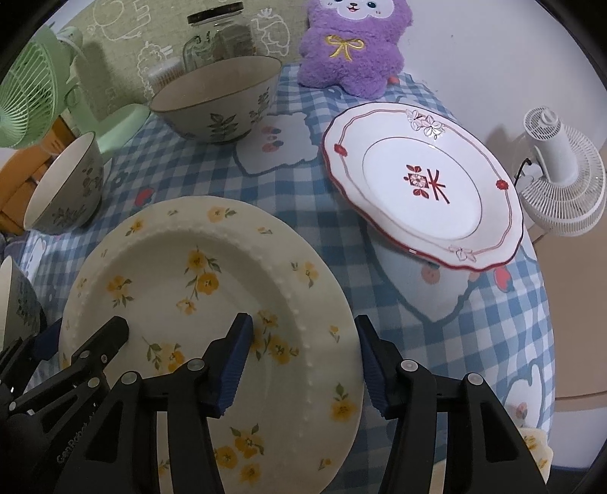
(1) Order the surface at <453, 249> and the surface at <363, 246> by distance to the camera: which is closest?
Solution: surface at <453, 249>
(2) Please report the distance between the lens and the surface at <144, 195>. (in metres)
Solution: 0.185
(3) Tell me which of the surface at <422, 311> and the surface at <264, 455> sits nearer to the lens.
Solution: surface at <264, 455>
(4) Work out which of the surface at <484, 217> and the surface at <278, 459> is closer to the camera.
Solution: surface at <278, 459>
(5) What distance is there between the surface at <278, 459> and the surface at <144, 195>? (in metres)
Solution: 0.236
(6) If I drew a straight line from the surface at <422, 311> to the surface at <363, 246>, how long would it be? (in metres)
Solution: 0.059
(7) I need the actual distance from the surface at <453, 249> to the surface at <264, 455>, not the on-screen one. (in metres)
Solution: 0.155
